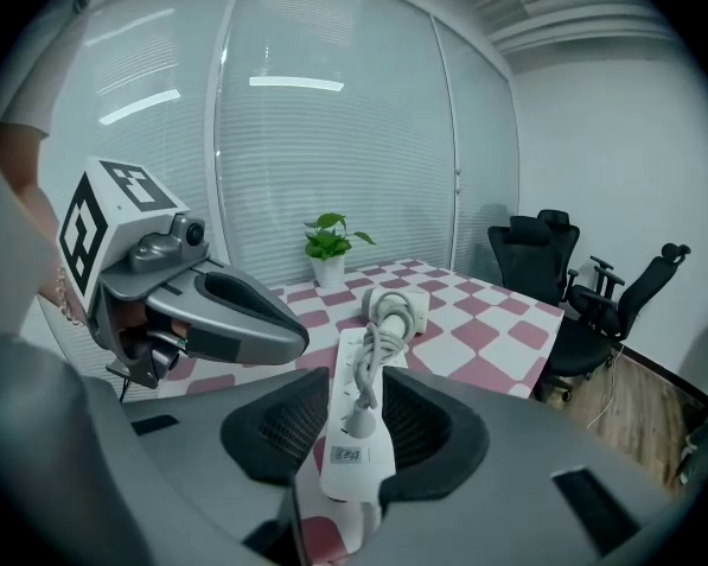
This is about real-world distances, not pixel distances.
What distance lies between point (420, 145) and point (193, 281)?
950 mm

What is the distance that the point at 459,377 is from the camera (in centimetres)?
20.7

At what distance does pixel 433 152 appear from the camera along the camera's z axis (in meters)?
0.71

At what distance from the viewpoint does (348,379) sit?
0.20m

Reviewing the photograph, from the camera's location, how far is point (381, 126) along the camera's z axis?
0.58 metres

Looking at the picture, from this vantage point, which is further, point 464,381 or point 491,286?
point 491,286

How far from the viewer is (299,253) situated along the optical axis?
2.070 feet

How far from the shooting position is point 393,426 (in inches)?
3.51

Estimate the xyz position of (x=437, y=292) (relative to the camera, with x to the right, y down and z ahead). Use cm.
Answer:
(22.4, 2.6, 45.5)

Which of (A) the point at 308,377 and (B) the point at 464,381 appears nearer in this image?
(A) the point at 308,377

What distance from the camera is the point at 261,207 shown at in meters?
0.53

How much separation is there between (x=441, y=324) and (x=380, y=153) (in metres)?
0.67

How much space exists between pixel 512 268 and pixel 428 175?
755 mm

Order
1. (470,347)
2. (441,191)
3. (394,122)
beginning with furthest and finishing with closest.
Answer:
(441,191)
(394,122)
(470,347)

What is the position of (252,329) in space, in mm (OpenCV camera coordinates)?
(-61, 28, 98)

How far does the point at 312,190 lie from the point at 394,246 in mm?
422

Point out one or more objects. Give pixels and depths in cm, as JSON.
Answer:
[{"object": "hair dryer", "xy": [395, 311], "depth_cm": 23.5}, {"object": "power strip", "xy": [345, 364], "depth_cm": 21.9}, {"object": "white plug", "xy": [359, 423], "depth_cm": 13.2}]

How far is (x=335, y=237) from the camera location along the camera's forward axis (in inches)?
19.40
